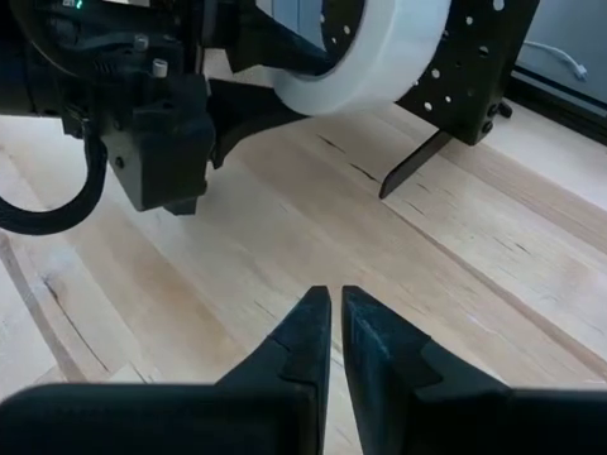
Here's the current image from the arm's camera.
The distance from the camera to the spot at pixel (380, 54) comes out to 182 mm.
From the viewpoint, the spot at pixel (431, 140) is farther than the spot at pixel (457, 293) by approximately 46 mm.
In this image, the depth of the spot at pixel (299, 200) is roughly 287 mm.
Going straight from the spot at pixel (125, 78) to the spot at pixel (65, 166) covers 214 mm.
